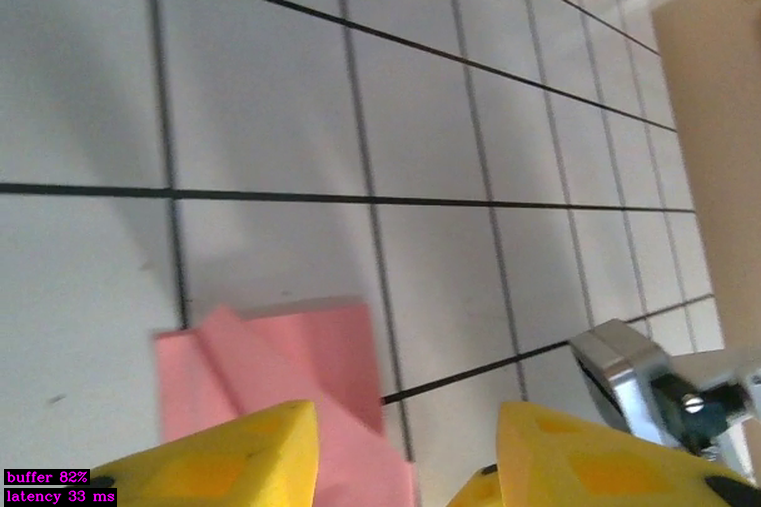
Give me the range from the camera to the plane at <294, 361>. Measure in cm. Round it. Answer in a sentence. That's 21 cm.
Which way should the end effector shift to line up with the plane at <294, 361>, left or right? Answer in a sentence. I'm going with left.
